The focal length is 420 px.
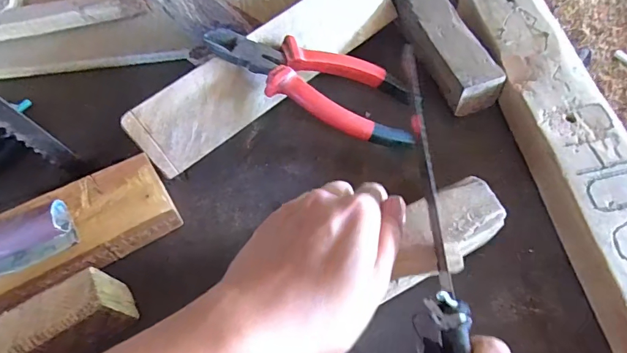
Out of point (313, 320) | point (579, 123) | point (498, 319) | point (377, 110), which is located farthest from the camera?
point (377, 110)

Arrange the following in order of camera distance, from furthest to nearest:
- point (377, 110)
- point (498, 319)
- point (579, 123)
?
1. point (377, 110)
2. point (579, 123)
3. point (498, 319)

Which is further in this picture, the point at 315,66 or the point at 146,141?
the point at 315,66

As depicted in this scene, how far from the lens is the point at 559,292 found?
295 mm

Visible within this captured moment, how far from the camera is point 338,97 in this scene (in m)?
0.382

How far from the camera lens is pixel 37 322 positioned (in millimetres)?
241

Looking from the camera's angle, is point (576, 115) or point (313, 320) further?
point (576, 115)

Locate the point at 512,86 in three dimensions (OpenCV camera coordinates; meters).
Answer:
(0.164, -0.074, 0.342)

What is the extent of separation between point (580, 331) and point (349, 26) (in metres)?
0.300

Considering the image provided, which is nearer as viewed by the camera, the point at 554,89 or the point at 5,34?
the point at 554,89

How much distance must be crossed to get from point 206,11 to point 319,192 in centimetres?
24.4

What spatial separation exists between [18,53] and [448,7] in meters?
0.413

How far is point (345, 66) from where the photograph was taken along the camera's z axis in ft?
1.151

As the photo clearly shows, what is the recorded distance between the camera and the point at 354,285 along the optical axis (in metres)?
0.214

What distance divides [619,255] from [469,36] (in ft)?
0.674

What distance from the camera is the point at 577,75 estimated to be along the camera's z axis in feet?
1.115

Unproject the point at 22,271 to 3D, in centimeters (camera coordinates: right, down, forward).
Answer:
(-18.6, 6.0, 26.5)

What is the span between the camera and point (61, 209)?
0.280m

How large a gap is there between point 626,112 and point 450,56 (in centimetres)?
128.0

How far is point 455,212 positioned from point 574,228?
95mm

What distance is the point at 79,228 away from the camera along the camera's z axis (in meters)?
0.283

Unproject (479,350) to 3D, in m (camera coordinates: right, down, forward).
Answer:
(0.083, 0.087, 0.208)

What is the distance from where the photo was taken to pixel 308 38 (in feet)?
1.203
